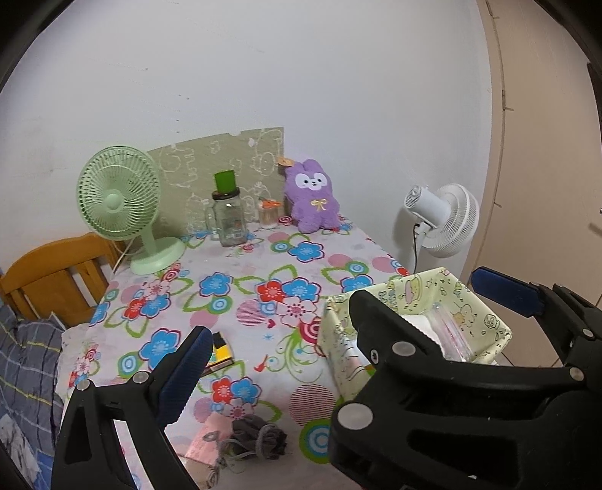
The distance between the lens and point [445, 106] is 72.2 cm.
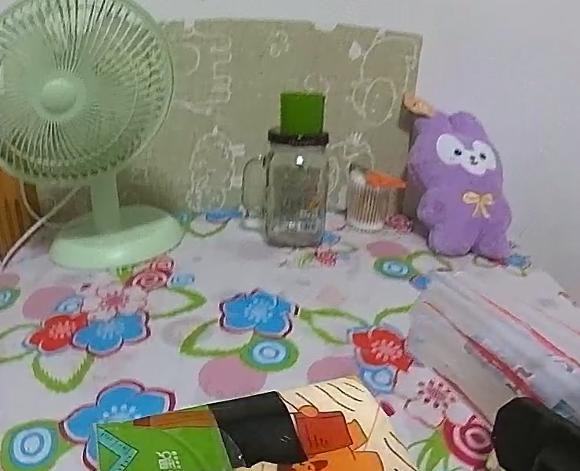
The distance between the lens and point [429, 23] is 64.3 cm.
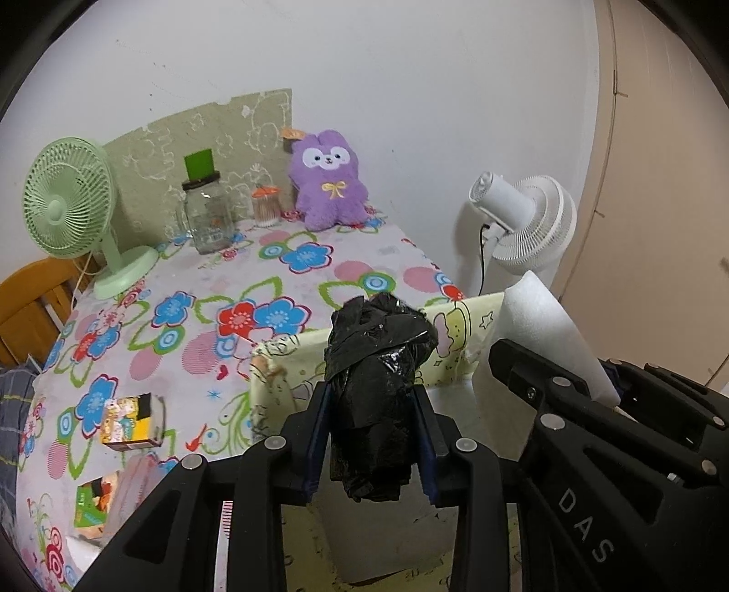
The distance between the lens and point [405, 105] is 50.5 cm.
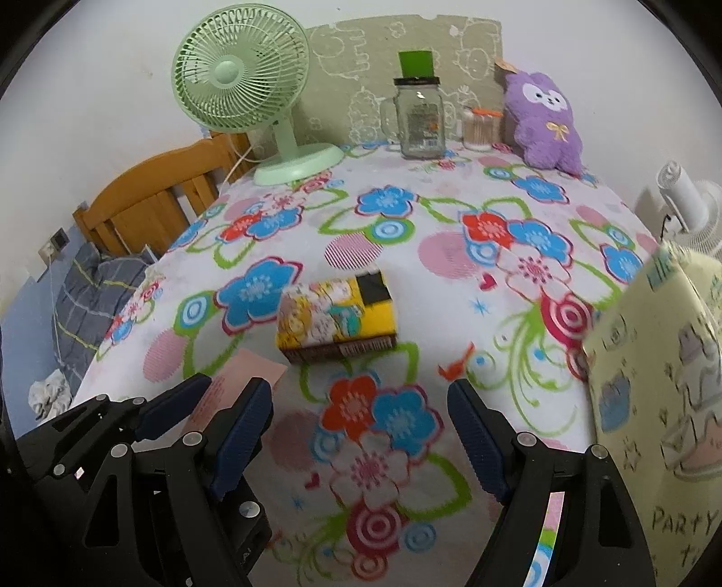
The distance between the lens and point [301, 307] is 17.7 cm.
